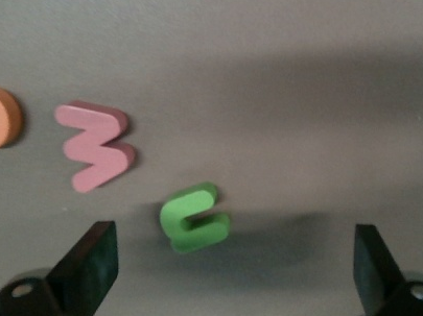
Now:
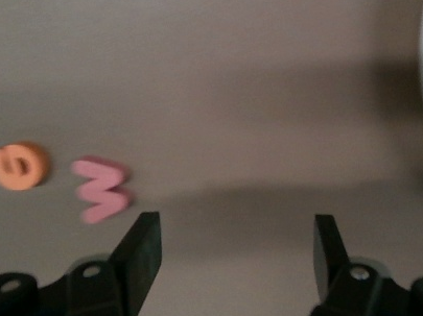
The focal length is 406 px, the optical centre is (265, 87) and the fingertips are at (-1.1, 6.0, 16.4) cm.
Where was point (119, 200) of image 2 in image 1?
[119, 159]
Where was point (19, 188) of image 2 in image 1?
out of view
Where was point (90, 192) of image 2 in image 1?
[79, 149]
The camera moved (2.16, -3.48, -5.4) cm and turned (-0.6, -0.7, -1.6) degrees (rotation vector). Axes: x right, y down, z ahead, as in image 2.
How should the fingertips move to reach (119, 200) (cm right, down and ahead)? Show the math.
Same point in image 1: (119, 159)
Lens distortion: small
Without the rotation = (119, 159) rotated by (0.6, 0.7, 1.6) degrees = (123, 150)
Disparity in y = 150 - 200 = -50 px
Pixels from centre = 150 - 87 = 63 px
Depth = (focal length · move down - pixels from centre · move ahead) / disparity = (406 · (-3.48) - 63 · (-5.4)) / (-50) = (-1412.88 - (-340.2)) / (-50) = -1072.68 / (-50) = 21.5 cm
Right of the camera = (x - centre x) · depth / focal length = (119 - 265) · 21.5 / 406 = -7.7 cm
Down from the camera = (y - centre y) · depth / focal length = (200 - 87) · 21.5 / 406 = 6.0 cm
From the fingertips = (right, down, depth) - fingertips = (-7.7, 6.0, 21.5) - (-1.1, 6.0, 16.4) = (-6.6, 0.0, 5.1) cm
Would the fingertips close on that exact spot? no
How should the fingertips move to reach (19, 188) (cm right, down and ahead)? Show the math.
Same point in image 1: out of view, so can't triangulate
Estimated depth ≈ 21.1 cm
Right of the camera ≈ -13.0 cm
Down from the camera ≈ 5.3 cm
From the fingertips = (right, down, depth) - fingertips = (-13.0, 5.3, 21.1) - (-1.1, 6.0, 16.4) = (-11.9, -0.7, 4.7) cm
Would the fingertips close on that exact spot? no
